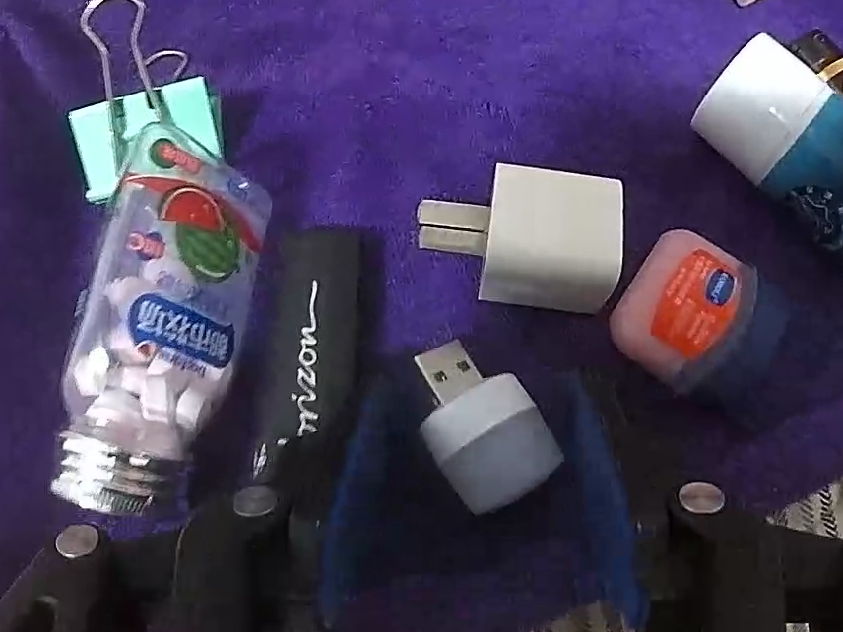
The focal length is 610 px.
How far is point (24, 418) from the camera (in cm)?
10.2
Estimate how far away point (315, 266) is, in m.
0.132
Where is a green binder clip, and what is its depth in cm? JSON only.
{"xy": [104, 128], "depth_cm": 13.8}
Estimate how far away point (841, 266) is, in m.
0.142
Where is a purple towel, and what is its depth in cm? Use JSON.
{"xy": [395, 30], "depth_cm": 18.0}
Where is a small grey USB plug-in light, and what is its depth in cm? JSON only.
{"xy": [487, 439], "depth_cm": 10.8}
